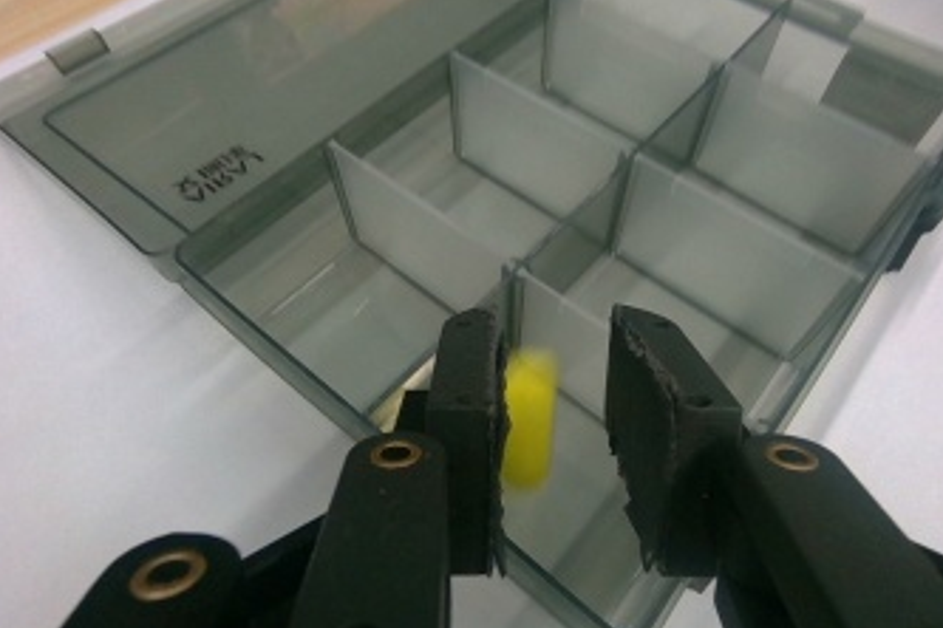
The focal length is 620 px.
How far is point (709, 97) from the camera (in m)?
0.185
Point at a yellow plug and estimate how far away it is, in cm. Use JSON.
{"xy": [533, 371], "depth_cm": 14.8}
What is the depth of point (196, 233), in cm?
14.8
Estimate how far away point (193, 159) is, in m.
0.210
